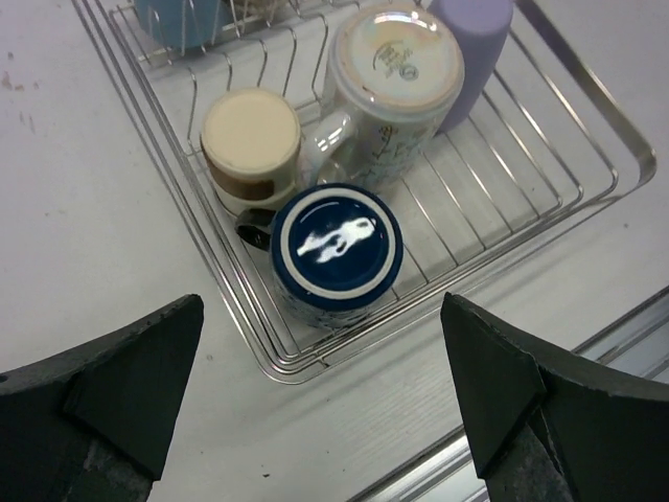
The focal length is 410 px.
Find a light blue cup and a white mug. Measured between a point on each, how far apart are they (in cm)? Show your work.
Light blue cup: pixel (182, 25), depth ≈ 34.9 cm
White mug: pixel (395, 67), depth ≈ 24.7 cm
Gap in the image plane ≈ 19.0 cm
Depth gap = 34.9 - 24.7 = 10.2 cm
Total distance = √(gap in the image plane² + depth gap²) = √(19.0² + 10.2²) = 21.6 cm
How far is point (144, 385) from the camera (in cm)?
10.5
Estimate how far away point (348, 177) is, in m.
0.31
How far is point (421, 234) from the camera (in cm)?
37.0
